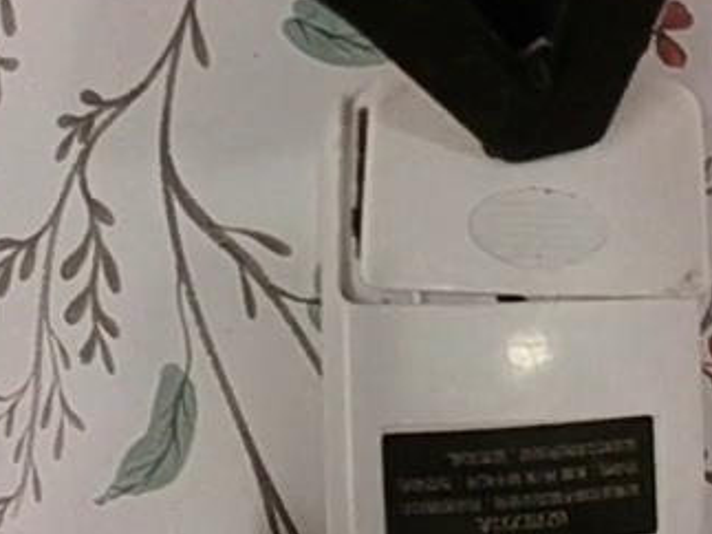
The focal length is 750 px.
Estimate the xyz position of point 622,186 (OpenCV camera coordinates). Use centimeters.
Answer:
(3.8, -1.1, 10.2)

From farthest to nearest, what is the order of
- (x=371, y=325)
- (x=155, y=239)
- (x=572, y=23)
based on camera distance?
1. (x=155, y=239)
2. (x=371, y=325)
3. (x=572, y=23)

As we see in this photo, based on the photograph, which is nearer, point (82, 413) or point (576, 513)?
point (576, 513)

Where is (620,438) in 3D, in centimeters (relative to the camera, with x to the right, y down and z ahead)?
(3.5, 2.4, 9.6)

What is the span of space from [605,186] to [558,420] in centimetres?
3.3

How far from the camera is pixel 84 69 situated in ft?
0.408

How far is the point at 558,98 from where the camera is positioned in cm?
9.0

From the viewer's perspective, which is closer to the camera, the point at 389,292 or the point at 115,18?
the point at 389,292

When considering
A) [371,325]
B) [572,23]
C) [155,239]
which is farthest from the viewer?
[155,239]

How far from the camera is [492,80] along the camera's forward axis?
0.286 ft

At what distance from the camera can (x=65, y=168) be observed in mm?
123

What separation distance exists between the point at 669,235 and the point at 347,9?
57 millimetres

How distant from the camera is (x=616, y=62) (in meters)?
0.085

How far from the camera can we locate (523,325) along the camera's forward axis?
98 mm

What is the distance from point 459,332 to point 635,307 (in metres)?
0.025

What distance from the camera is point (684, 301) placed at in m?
0.099

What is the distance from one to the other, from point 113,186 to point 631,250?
8.3 centimetres

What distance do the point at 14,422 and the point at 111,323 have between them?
2.6 cm

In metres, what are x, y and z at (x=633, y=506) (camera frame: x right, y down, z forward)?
(0.037, 0.033, 0.094)

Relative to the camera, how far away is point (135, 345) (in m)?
0.119

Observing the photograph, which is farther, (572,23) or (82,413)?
(82,413)

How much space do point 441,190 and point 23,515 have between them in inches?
3.52

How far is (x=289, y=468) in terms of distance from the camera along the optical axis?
0.380 ft
